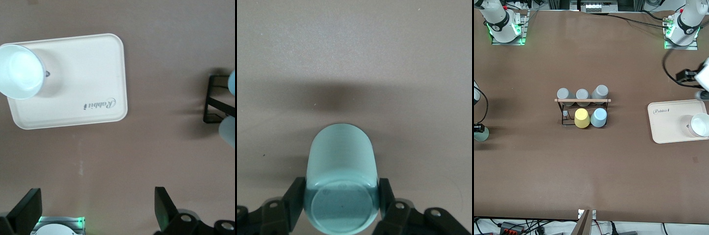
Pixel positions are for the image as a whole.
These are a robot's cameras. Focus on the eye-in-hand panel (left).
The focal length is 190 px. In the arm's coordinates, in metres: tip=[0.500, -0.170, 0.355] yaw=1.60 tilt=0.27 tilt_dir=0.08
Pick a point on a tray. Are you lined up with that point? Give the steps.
Tray: pixel (85, 72)
Going straight down, the gripper lands at: (104, 94)
Gap right in the image ≈ -0.046 m
Gap up in the image ≈ 0.058 m
Image right, in the arm's axes = (cos(yaw), sin(yaw)) = (cos(1.60), sin(1.60)) = (-0.029, 1.000)
Image up, in the arm's axes = (-sin(yaw), cos(yaw)) = (-1.000, -0.029)
Move = gap right × image right + gap up × image up = -0.046 × (-0.029, 1.000) + 0.058 × (-1.000, -0.029) = (-0.057, -0.048) m
New position = tip + move = (0.500, -0.170) + (-0.057, -0.048) = (0.443, -0.218) m
Distance to move = √((-0.057)² + (-0.048)²) = 0.075 m
Lined up (within 0.02 m)? 0.075 ≥ 0.02, so no
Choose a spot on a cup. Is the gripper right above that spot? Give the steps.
Cup: pixel (16, 72)
Going straight down, the gripper lands at: (104, 94)
Gap right in the image ≈ -0.213 m
Gap up in the image ≈ 0.065 m
Image right, in the arm's axes = (cos(yaw), sin(yaw)) = (cos(1.60), sin(1.60)) = (-0.029, 1.000)
Image up, in the arm's axes = (-sin(yaw), cos(yaw)) = (-1.000, -0.029)
Move = gap right × image right + gap up × image up = -0.213 × (-0.029, 1.000) + 0.065 × (-1.000, -0.029) = (-0.059, -0.215) m
New position = tip + move = (0.500, -0.170) + (-0.059, -0.215) = (0.441, -0.385) m
Distance to move = √((-0.059)² + (-0.215)²) = 0.223 m
Lined up (within 0.02 m)? 0.223 ≥ 0.02, so no
